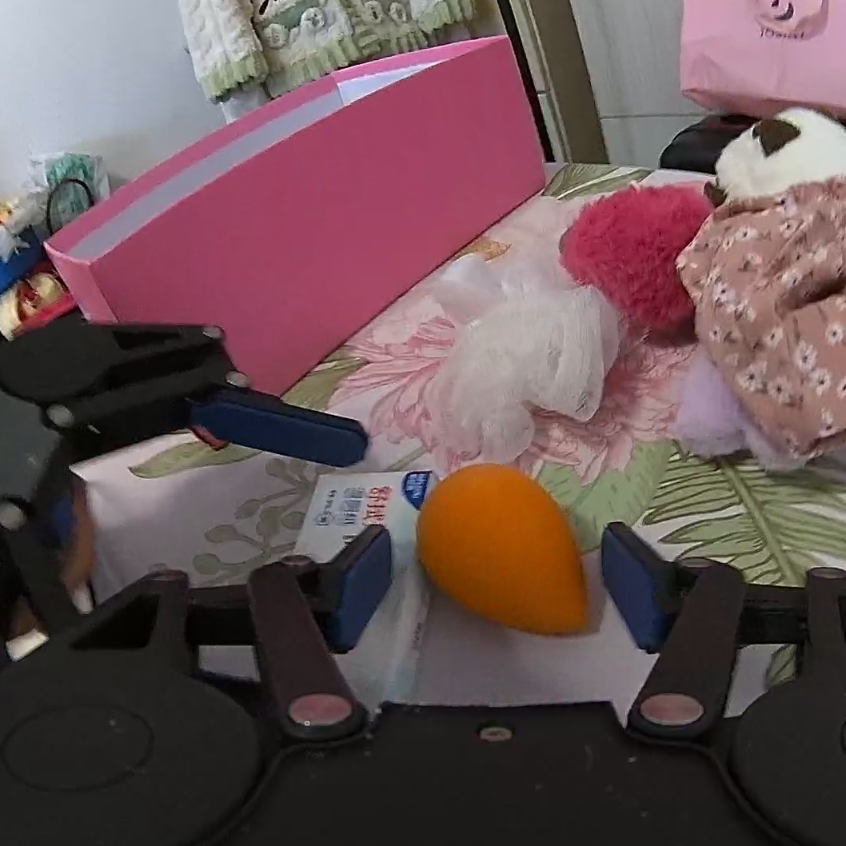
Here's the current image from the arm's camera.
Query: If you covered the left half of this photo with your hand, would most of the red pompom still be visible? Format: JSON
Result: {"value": "yes"}
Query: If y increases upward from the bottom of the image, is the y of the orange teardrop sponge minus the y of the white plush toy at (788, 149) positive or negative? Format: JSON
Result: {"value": "negative"}
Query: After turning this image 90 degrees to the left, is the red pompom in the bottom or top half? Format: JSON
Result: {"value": "top"}
